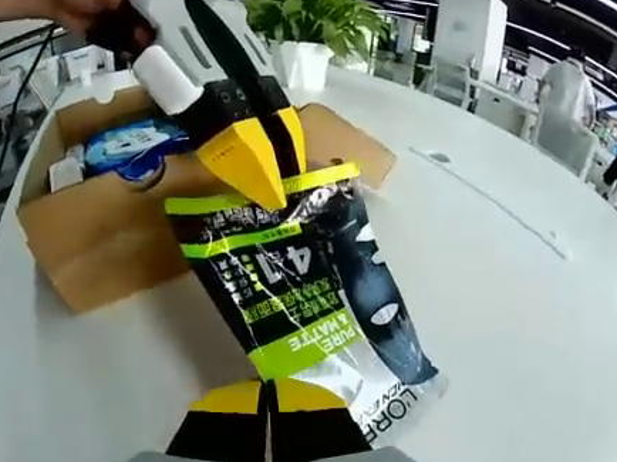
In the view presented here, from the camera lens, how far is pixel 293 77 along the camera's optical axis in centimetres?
69.3

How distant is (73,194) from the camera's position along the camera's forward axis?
0.118 m

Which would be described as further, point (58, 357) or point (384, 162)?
point (384, 162)

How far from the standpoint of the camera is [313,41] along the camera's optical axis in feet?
2.061

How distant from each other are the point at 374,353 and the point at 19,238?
34.3 centimetres

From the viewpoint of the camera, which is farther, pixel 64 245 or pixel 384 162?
pixel 384 162

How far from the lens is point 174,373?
142 mm

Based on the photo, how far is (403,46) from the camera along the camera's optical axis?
16.855ft

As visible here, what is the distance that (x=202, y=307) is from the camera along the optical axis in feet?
0.594

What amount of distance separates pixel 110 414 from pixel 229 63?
0.204 m

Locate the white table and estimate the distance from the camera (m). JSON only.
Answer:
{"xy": [523, 296], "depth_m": 0.220}

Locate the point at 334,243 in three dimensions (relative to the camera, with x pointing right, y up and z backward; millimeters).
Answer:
(15, -7, -165)

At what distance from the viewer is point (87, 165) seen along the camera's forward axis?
10.28 inches

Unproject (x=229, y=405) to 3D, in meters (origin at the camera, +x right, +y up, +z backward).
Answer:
(-0.024, -0.056, -0.082)

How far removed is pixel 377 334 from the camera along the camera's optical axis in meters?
0.150

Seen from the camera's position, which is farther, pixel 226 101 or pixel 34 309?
pixel 34 309

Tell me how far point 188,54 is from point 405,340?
6.98 inches

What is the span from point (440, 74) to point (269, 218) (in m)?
3.442
